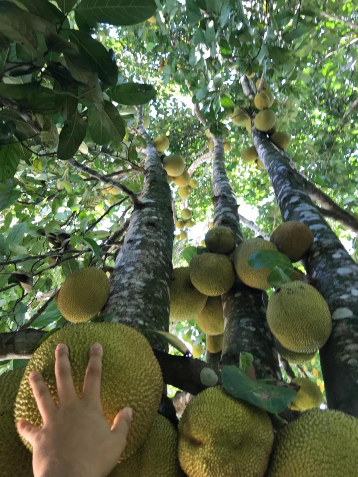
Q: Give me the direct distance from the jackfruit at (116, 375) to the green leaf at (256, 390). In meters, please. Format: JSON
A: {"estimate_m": 0.264}
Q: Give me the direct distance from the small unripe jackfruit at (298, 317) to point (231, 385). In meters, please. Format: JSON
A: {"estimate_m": 0.420}
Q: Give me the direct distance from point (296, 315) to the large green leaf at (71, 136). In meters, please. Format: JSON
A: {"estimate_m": 0.826}
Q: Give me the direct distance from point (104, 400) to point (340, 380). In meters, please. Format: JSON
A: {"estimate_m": 0.630}
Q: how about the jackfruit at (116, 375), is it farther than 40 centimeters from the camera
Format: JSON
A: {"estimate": true}
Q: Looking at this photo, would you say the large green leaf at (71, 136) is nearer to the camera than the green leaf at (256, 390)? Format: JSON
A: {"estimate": false}
